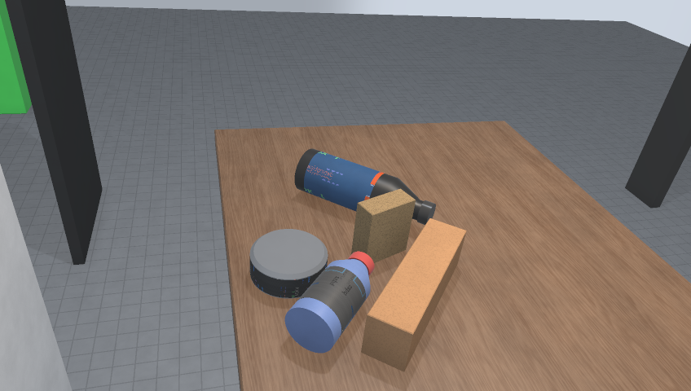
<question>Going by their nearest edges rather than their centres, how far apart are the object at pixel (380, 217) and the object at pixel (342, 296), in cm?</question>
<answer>2.4</answer>
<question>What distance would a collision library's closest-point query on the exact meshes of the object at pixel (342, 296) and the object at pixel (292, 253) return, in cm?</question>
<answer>0.4</answer>
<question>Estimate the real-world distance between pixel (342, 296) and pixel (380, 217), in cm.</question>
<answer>11.7</answer>
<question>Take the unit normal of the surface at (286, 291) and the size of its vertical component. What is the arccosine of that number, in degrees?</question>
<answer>90</answer>
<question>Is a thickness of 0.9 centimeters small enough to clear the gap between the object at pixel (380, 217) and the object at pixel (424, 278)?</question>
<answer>yes</answer>
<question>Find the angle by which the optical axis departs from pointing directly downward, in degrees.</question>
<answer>57</answer>
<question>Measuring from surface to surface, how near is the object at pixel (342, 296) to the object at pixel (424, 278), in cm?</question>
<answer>1.8</answer>
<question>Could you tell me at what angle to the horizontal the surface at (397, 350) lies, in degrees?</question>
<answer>90</answer>
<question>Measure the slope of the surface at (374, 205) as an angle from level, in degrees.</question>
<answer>0</answer>
